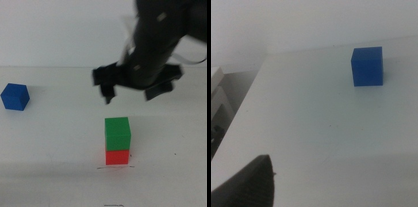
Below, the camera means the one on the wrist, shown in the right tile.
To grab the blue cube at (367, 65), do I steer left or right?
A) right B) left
A)
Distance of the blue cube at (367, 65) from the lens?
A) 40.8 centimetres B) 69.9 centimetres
A)
